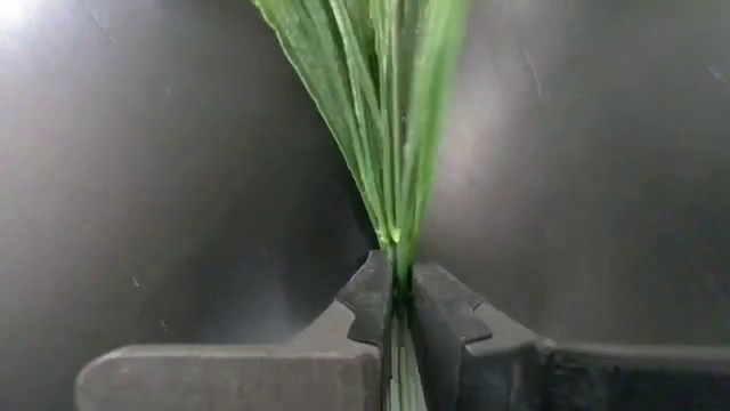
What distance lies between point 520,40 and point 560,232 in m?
0.050

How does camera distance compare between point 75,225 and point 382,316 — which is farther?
point 75,225

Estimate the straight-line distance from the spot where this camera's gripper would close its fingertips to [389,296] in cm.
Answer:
3.2

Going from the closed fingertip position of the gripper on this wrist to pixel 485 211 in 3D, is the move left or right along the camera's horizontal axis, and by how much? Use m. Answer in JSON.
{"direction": "right", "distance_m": 0.021}

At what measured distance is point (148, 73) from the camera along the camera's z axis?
0.296 feet

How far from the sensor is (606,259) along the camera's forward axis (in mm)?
98

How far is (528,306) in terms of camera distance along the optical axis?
9.8cm

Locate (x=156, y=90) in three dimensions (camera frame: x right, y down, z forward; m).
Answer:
(-0.052, -0.029, 0.091)

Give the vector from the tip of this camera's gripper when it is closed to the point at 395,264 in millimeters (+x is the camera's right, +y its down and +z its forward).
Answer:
(-3, -5, -14)

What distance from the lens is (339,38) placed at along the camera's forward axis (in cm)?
9.2

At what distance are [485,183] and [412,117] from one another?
0.025 metres

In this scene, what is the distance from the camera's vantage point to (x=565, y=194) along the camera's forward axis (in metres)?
0.096

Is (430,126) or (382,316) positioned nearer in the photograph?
(382,316)

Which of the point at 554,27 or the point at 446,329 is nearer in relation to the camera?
the point at 446,329

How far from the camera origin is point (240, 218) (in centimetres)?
9.4

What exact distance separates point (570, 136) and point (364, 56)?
0.186 ft

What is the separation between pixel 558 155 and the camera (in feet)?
0.312

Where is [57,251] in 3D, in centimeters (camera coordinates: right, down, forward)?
(-7.9, 1.1, 9.4)

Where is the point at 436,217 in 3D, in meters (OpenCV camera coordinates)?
(0.018, 0.002, 0.096)

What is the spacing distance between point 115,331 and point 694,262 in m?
0.155

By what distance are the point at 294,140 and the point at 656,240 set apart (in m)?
0.099

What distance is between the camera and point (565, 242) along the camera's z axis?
9.7 centimetres

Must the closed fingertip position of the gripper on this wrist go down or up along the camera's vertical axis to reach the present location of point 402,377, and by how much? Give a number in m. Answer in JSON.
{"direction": "down", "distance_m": 0.026}

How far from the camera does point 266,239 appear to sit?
95mm

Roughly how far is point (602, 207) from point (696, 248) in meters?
0.029
